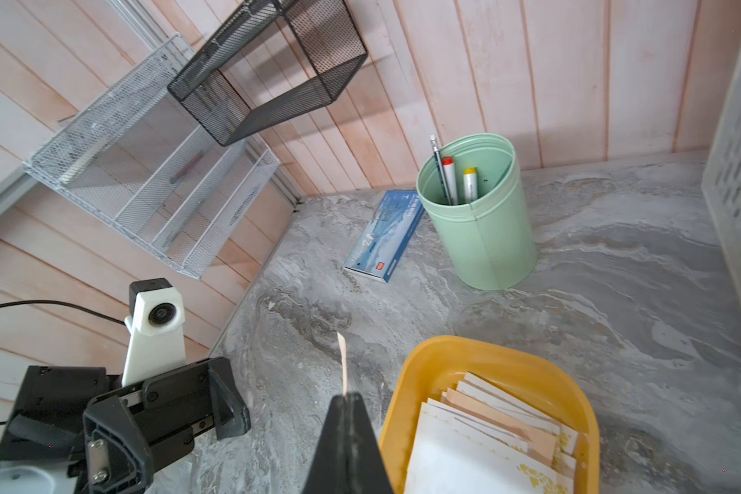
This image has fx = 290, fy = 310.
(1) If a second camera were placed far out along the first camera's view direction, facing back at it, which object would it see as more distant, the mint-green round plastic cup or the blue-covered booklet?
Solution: the mint-green round plastic cup
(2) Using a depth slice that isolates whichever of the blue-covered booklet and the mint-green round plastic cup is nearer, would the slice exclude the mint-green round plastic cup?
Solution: no
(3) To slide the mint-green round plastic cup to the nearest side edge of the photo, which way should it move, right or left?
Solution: right
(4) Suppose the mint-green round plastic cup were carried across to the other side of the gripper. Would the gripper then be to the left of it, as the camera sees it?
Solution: no
